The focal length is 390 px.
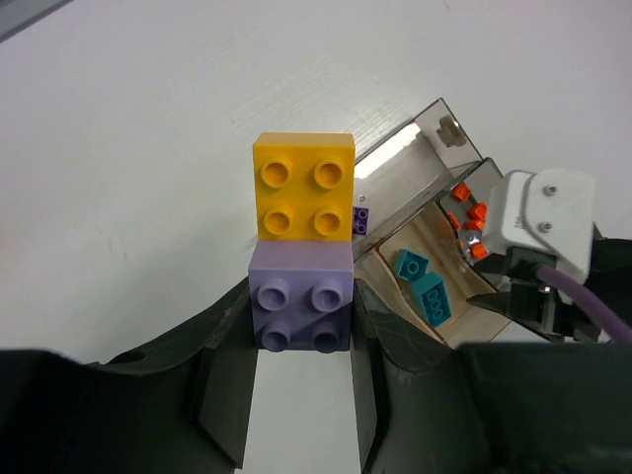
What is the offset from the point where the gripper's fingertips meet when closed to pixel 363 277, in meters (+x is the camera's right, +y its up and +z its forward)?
(0.057, -0.024, 0.292)

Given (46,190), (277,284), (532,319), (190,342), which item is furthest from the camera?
(46,190)

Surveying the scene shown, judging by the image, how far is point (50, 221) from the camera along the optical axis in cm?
37.7

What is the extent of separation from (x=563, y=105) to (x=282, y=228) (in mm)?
518

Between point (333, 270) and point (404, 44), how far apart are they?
417 mm

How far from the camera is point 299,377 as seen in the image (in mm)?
432

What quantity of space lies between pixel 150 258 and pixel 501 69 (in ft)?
1.534

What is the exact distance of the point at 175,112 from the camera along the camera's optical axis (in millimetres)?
398

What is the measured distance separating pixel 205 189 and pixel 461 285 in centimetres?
31.7

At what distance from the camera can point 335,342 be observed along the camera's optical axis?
0.420ft

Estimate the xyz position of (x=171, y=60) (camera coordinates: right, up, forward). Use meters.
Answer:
(-0.152, 0.188, 0.395)

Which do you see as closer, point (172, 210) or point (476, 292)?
point (172, 210)

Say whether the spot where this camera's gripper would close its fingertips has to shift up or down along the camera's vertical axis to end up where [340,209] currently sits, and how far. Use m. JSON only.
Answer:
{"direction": "up", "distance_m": 0.027}

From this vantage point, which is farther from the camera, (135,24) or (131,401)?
(135,24)

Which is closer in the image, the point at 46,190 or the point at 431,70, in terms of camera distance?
the point at 46,190

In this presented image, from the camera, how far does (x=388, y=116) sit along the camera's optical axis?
445 millimetres

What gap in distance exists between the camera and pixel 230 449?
0.321 feet

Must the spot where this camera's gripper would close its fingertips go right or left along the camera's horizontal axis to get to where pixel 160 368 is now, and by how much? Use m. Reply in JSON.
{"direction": "left", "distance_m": 0.019}

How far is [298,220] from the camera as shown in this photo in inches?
5.14

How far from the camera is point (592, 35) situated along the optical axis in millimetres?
500

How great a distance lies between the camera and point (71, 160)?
1.243 feet

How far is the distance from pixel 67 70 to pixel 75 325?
25.3 cm

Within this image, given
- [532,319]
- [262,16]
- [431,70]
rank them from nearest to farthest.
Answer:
1. [532,319]
2. [262,16]
3. [431,70]

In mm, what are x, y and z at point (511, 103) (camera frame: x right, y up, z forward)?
(240, 174, 477)

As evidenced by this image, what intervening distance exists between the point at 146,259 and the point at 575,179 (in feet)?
1.217

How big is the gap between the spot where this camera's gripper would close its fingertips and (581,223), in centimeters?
14.2

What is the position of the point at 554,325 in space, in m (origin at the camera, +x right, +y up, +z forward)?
(0.138, -0.049, 0.223)
